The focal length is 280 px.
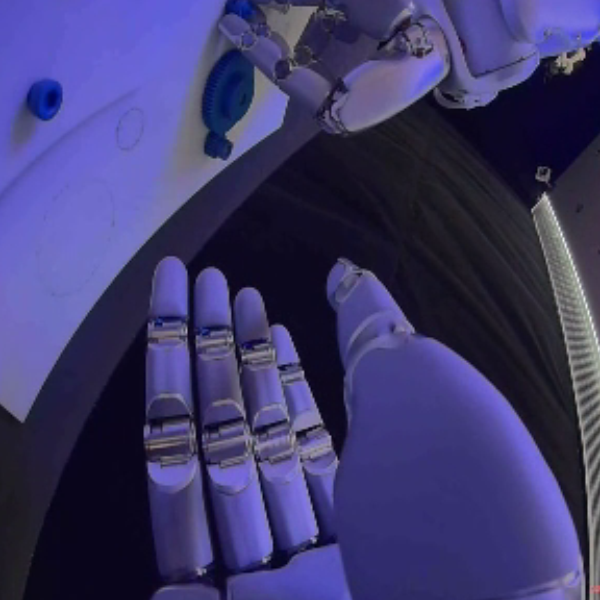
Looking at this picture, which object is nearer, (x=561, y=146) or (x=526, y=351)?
(x=526, y=351)

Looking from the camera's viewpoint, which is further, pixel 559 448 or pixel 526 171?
pixel 526 171

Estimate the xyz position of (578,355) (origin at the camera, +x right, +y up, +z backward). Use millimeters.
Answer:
(1888, -206, -1283)

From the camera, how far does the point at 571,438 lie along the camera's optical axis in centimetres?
95.0

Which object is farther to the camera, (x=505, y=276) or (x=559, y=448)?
(x=505, y=276)

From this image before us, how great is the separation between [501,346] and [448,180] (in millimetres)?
867

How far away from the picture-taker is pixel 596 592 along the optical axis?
484 millimetres

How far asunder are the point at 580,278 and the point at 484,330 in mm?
1537

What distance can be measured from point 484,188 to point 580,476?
1716 mm

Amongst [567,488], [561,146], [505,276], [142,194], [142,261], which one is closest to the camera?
[142,194]

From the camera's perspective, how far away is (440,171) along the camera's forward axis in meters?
1.440

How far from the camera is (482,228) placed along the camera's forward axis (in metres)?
1.389

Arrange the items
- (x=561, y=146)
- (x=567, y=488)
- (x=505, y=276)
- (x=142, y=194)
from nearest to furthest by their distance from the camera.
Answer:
(x=142, y=194), (x=567, y=488), (x=505, y=276), (x=561, y=146)

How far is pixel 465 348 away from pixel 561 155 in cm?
262.5

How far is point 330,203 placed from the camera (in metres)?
0.828

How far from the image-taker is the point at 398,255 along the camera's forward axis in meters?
0.891

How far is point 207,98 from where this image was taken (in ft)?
0.712

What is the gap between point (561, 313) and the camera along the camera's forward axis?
1555mm

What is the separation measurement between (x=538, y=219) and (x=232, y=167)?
3120mm

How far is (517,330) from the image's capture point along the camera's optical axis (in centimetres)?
109.5

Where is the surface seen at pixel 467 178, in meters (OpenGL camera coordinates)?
(1.080, 0.720, -1.649)

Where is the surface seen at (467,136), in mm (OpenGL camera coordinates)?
(1445, 1303, -2194)

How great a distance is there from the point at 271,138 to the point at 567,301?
237.2cm
